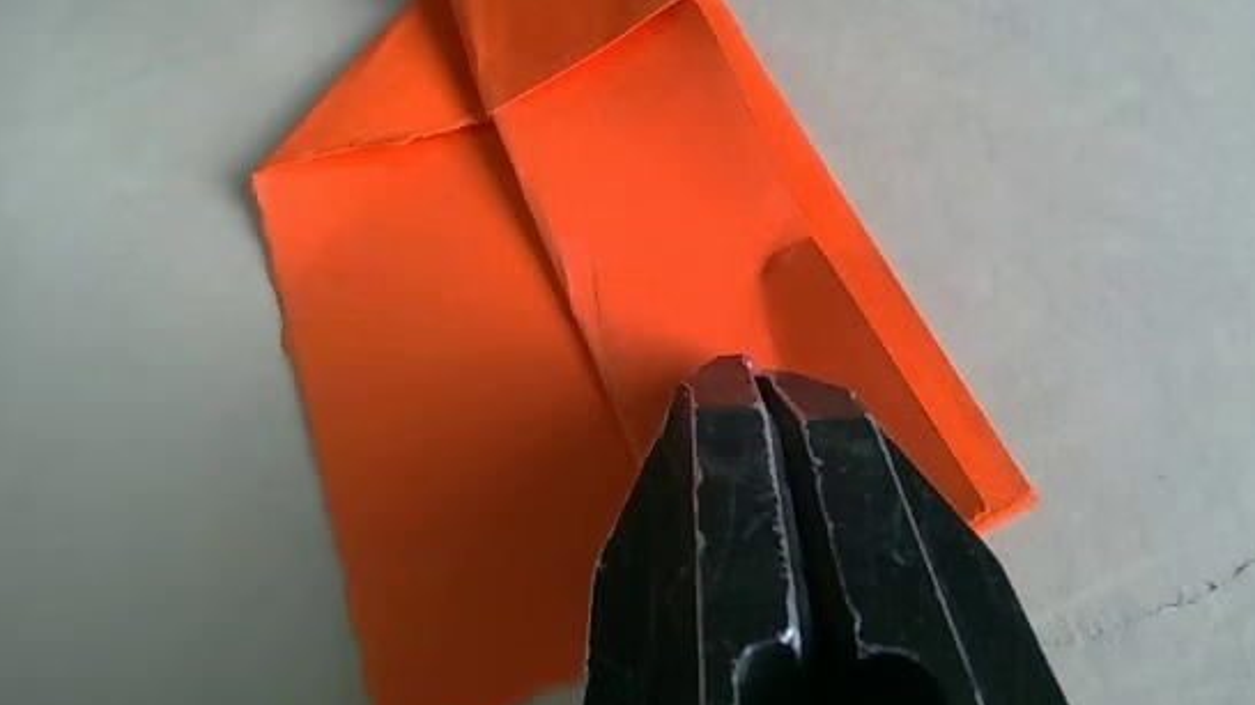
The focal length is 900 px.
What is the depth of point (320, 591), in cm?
8.9
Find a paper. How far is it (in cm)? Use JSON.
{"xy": [557, 198], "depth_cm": 11.9}
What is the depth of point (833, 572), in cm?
6.2
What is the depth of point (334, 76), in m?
0.121
